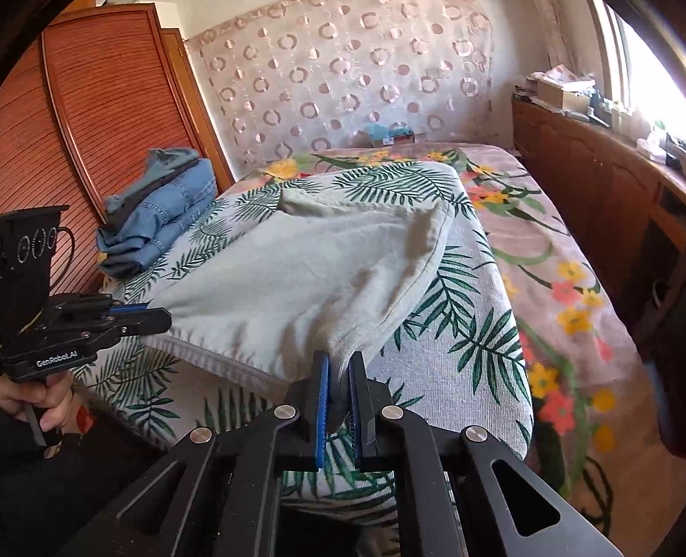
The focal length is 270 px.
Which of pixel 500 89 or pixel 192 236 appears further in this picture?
pixel 500 89

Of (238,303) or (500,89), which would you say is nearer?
(238,303)

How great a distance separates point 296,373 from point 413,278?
0.314ft

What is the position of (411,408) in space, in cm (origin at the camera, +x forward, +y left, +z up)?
(14.5, -4.1, -7.6)

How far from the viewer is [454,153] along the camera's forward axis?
45.09 inches

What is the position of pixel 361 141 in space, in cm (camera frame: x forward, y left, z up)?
(193.0, -14.5, 105.9)

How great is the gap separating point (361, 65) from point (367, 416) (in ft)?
7.05

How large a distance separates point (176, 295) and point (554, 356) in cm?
55.6

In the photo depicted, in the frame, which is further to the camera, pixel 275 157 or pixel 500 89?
pixel 275 157

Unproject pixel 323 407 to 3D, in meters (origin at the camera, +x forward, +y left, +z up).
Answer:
(0.081, 0.006, -0.041)

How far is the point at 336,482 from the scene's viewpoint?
12.1cm

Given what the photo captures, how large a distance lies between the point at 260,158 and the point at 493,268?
7.732 ft

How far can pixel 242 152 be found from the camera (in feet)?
7.00

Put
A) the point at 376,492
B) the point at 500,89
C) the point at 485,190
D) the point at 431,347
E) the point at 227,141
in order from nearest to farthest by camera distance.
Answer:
1. the point at 376,492
2. the point at 431,347
3. the point at 485,190
4. the point at 500,89
5. the point at 227,141

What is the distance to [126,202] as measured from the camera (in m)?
0.35

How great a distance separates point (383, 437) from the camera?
70 mm

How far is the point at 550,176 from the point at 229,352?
1808 millimetres

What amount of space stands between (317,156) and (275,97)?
936 millimetres

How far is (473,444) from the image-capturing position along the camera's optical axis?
0.06 m

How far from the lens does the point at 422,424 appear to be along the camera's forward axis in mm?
70

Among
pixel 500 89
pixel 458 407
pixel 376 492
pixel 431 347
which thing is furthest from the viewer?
pixel 500 89

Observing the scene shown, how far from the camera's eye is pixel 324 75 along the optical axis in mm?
1608

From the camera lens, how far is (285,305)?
17.5 cm
